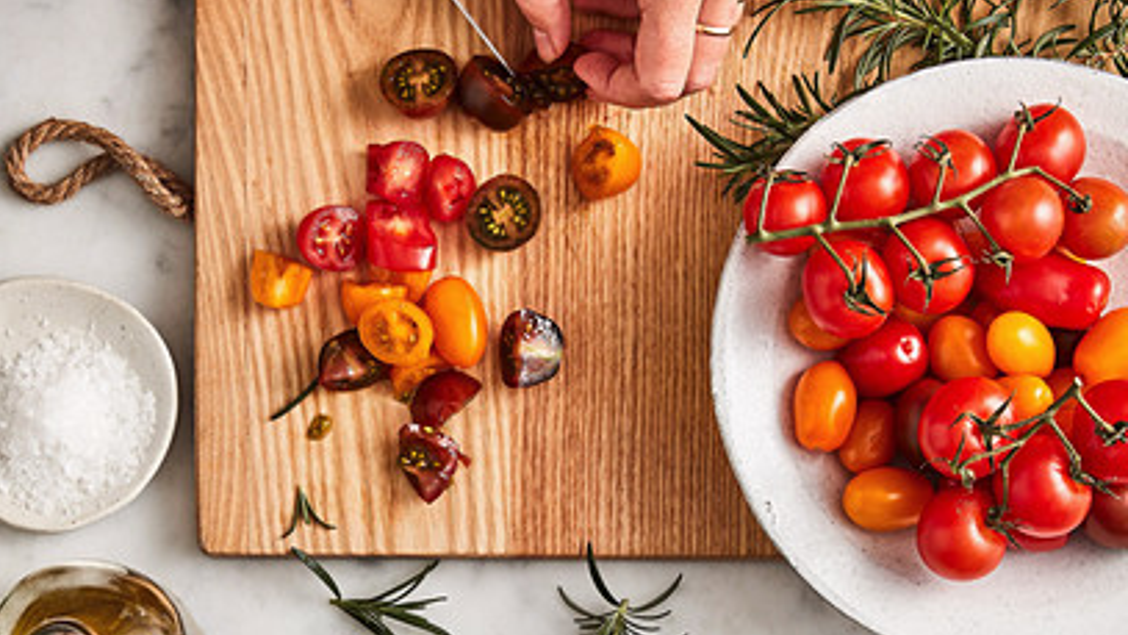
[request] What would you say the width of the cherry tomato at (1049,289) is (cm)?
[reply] Somewhere near 2.3 centimetres.
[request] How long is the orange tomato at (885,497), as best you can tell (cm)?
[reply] I'd say 2.9 centimetres.
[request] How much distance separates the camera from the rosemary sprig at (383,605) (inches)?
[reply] It's 30.9 inches away.
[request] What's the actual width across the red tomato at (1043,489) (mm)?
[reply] Probably around 32 millimetres.
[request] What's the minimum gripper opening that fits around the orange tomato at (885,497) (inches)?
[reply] That'd be about 0.7 inches.
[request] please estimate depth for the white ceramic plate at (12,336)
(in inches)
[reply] Around 31.2 inches.
